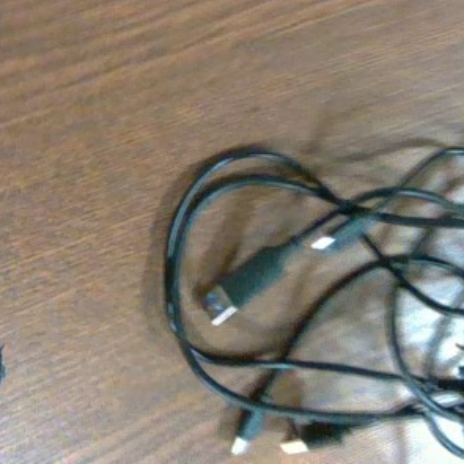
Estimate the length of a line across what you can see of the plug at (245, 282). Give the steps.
True span ≈ 4.9 cm
Opposite edges: (208, 311), (297, 242)
Span in pixels = √((297 - 208)² + (311 - 242)²) = 113 px
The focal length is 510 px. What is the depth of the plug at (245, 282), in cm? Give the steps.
Depth = focal length · true span / span in pixels = 510 · 4.9 / 113 = 22.1 cm
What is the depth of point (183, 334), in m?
0.217
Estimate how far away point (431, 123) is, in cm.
23.3
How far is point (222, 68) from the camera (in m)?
0.211
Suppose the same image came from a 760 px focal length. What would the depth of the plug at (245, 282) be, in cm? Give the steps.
Depth = focal length · true span / span in pixels = 760 · 4.9 / 113 = 33.0 cm
